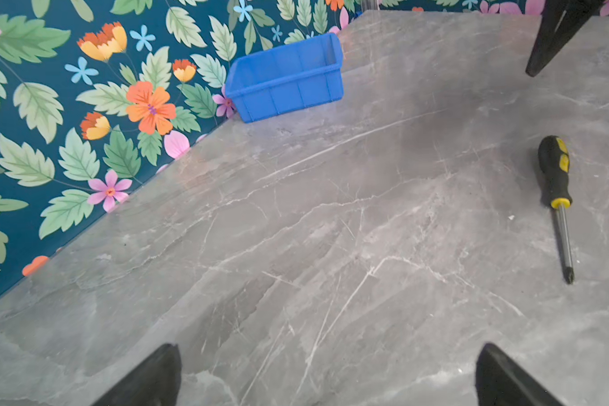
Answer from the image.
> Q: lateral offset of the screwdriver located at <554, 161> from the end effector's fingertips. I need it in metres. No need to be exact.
0.23 m right
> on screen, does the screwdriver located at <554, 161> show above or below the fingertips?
Above
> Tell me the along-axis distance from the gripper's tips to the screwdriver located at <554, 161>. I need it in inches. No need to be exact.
Approximately 9 in
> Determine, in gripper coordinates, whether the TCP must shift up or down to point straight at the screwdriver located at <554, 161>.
Down
